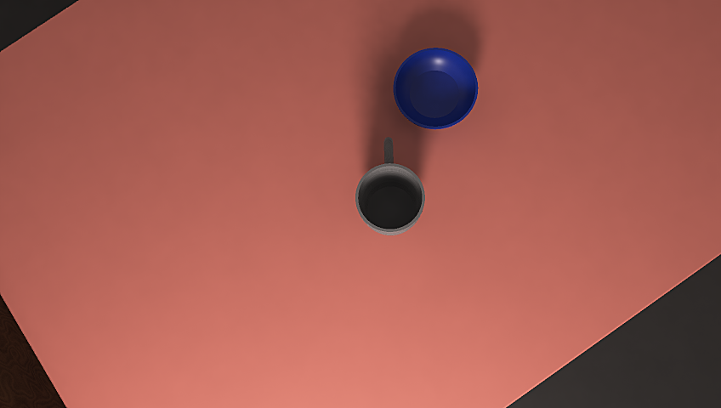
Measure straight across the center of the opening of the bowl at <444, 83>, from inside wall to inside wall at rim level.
4 inches.

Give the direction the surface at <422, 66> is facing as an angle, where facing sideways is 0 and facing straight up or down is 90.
51 degrees.

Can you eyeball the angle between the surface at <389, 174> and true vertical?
4 degrees.

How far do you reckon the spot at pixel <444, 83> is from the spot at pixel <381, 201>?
6 inches.

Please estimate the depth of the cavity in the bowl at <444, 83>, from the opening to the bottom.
1 inch.

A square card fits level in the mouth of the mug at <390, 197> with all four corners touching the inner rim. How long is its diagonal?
3 inches.

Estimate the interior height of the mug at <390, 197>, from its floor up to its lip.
3 inches.

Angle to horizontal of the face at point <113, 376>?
0 degrees.

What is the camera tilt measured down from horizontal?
80 degrees.

